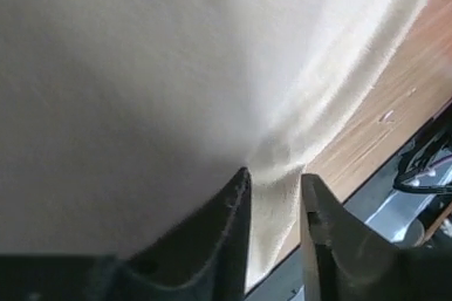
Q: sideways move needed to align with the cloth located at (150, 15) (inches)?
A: 1.0 inches to the left, more or less.
